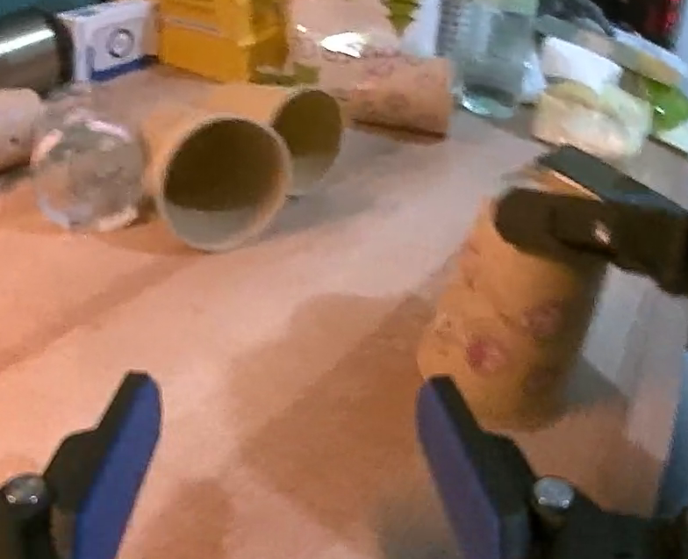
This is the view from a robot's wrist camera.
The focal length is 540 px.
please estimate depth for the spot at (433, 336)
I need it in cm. about 21.4 cm
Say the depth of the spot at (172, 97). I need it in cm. about 46.0 cm
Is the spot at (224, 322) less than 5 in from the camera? no
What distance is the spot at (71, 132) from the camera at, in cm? about 24.9 cm
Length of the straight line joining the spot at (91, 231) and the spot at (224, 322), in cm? about 10.6 cm
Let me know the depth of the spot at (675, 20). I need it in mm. about 1471 mm
